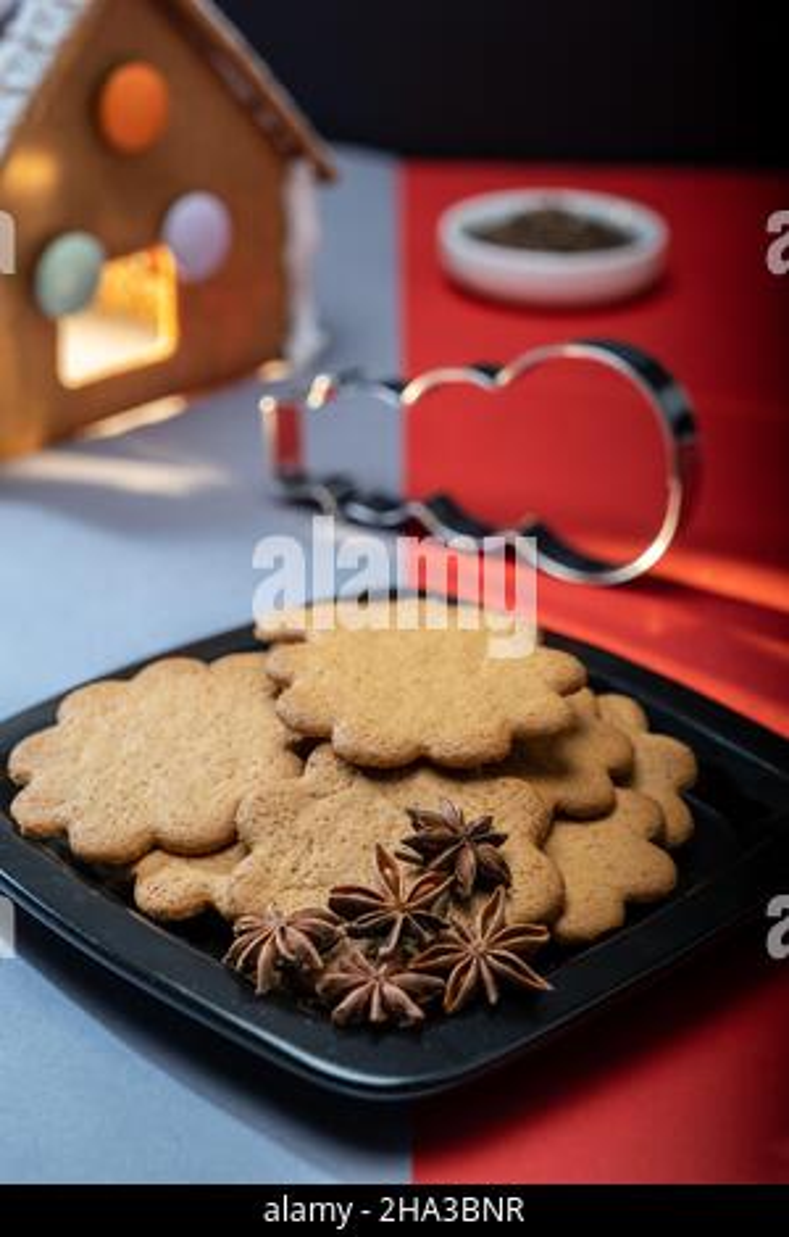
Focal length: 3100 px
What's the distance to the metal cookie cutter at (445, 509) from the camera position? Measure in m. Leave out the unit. 0.867
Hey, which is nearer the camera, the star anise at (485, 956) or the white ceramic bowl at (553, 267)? star anise
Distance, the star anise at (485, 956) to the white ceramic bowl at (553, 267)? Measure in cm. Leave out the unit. 38.4
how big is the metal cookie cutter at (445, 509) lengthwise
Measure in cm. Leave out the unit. 11.8
